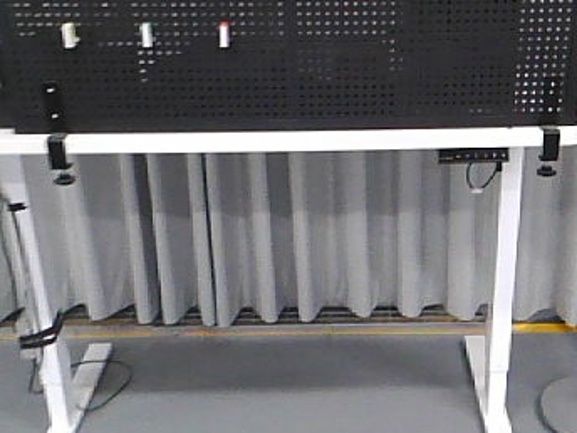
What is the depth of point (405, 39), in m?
1.405
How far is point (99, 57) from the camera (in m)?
1.417
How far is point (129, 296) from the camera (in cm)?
248.5
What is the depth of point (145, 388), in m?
2.228
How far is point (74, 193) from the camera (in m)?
2.364
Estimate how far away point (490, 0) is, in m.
1.393
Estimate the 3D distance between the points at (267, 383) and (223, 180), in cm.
55.7
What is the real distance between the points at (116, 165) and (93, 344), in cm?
51.7
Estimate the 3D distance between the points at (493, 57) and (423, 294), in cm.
114.4
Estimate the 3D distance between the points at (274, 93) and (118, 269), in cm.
118.9
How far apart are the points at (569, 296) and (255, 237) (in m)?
0.925
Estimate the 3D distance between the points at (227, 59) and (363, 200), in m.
0.929
